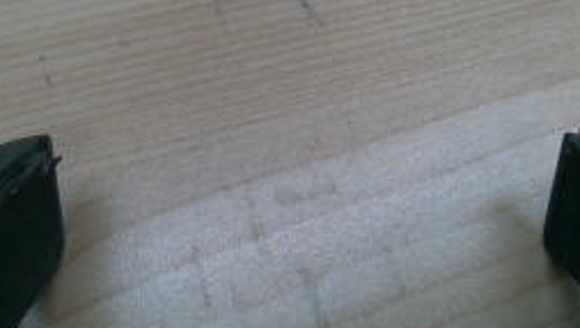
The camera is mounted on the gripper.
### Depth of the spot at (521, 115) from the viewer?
114 mm

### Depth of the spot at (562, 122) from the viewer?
114 mm

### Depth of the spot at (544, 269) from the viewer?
101 mm

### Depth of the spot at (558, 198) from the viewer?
88 mm

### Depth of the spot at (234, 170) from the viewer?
104 mm

